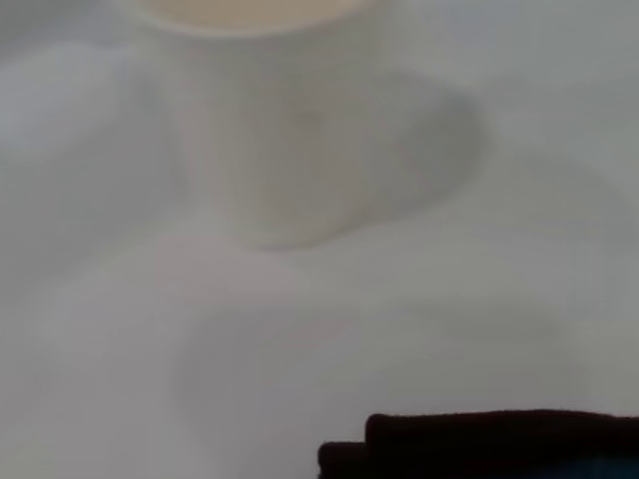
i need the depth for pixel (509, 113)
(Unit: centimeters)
28.3 cm
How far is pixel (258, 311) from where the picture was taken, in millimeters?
239 mm
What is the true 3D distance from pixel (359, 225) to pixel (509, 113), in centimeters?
6.1 cm
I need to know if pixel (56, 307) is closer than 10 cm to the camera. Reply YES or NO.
NO
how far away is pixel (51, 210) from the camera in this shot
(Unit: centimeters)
26.7 cm
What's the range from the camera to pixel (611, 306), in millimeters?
235 mm
